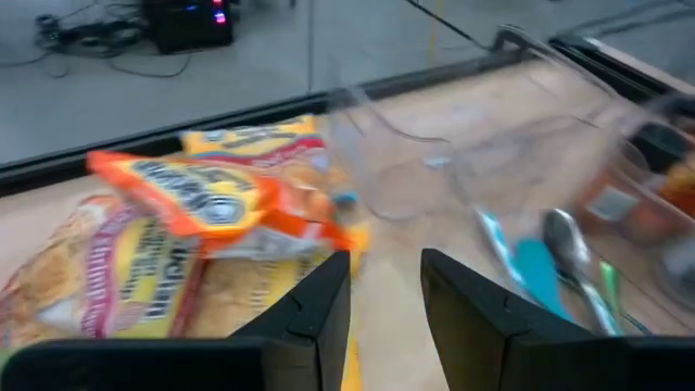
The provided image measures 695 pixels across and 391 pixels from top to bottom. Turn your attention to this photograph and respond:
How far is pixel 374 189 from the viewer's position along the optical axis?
364mm

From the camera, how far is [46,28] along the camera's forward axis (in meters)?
1.867

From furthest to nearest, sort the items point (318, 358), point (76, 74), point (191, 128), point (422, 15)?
point (422, 15) > point (76, 74) > point (191, 128) > point (318, 358)

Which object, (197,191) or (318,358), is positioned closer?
(318,358)

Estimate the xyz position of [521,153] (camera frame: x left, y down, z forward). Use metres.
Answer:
(-0.220, -0.059, 0.449)

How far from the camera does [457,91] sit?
1.743 feet

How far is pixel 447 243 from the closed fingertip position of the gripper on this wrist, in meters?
0.238

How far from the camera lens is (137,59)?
1.896m

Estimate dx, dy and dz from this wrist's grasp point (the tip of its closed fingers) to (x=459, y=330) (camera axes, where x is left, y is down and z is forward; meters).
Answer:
(-0.014, 0.010, -0.033)

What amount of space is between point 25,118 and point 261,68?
1106 mm

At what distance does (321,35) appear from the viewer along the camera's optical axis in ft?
8.026

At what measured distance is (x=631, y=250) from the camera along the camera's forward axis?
1.067 ft

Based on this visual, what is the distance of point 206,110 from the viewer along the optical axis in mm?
1703

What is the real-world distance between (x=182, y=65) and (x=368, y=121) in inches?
73.55

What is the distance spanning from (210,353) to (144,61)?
90.23 inches

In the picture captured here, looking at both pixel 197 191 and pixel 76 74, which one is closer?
pixel 197 191

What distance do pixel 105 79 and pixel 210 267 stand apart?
197.9 centimetres

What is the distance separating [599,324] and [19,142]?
1.894 meters

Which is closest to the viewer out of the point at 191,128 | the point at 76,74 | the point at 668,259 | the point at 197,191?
the point at 197,191

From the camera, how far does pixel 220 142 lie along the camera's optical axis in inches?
12.61

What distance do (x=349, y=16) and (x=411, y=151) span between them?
268.2 centimetres

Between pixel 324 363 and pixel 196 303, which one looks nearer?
pixel 324 363

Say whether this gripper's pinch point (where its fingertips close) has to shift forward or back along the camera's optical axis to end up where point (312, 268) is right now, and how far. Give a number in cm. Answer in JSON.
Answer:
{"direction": "forward", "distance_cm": 13.1}

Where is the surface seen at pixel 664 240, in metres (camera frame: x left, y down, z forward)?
(-0.267, 0.035, 0.296)

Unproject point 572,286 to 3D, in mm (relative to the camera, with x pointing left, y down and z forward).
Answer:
(-200, 78, 313)

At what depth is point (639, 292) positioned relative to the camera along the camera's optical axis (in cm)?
31.8

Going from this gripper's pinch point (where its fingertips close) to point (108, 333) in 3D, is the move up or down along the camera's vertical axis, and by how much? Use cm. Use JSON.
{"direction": "down", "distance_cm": 5.6}
